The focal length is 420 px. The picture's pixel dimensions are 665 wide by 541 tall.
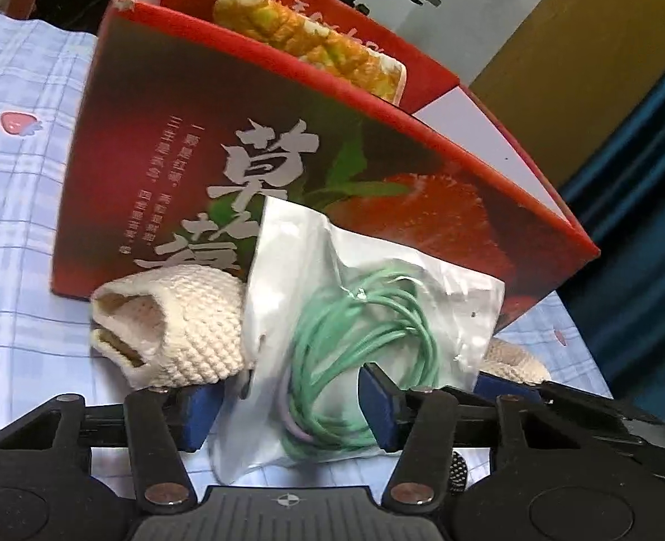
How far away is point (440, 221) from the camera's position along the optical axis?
0.176 metres

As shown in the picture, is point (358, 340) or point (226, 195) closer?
point (226, 195)

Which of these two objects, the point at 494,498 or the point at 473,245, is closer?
the point at 494,498

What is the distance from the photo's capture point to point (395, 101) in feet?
1.129

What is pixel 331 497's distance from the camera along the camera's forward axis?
61mm

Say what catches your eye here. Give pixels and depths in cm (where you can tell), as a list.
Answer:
- bread-shaped soft toy [298,33]: 28.0 cm
- red strawberry box [187,145]: 11.7 cm
- clear plastic bag [354,279]

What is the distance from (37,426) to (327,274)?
10.7 centimetres

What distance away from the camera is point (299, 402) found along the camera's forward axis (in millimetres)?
144

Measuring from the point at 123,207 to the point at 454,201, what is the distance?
0.424ft

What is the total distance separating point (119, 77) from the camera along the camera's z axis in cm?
9.3

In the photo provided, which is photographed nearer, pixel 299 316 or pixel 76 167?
pixel 76 167

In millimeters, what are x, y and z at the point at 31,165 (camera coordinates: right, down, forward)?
(-163, -59, 180)

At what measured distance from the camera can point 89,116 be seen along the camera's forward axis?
3.88 inches

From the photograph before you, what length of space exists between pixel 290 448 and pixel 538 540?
0.123 m

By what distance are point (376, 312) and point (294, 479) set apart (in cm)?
7.9

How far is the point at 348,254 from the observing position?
0.157m

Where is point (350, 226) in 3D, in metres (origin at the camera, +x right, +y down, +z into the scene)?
(0.007, -0.017, 0.161)

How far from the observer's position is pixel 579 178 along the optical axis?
78.2 cm
